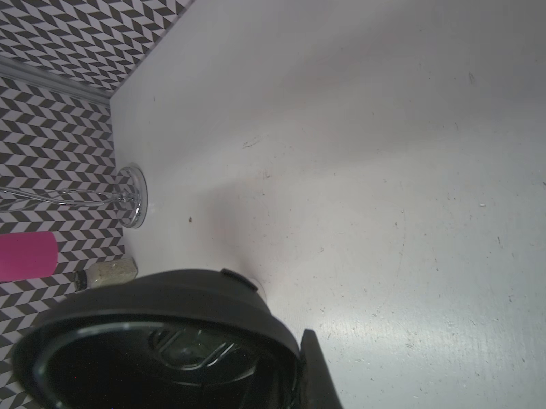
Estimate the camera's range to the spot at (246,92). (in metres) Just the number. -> 0.364
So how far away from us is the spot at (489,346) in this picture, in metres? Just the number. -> 0.198
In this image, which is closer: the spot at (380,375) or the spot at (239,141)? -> spot at (380,375)
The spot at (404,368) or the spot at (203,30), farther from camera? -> spot at (203,30)
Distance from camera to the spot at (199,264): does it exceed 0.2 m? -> Yes.
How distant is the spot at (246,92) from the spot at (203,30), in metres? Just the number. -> 0.161
